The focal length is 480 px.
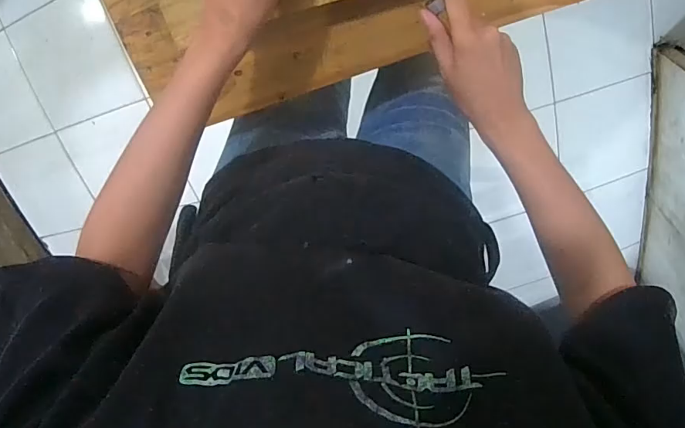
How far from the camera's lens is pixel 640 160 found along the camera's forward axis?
1511mm

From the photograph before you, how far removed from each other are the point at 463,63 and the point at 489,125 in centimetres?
6.2

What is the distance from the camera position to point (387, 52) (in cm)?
50.6

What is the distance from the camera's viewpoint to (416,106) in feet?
1.971

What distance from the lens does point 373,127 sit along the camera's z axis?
2.052 feet

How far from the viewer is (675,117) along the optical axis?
1219 millimetres

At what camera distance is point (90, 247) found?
1.143 feet

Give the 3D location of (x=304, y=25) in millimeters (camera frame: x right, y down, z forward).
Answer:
(-39, -196, 470)

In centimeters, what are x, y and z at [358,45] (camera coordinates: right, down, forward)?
(1.9, -18.2, 49.3)

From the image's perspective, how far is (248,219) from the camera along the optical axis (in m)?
0.422

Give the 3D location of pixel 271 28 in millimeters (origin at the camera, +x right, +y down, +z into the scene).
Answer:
(-75, -195, 471)

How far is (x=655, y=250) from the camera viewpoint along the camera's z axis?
1.563 m

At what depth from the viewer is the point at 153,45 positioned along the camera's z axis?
0.477m
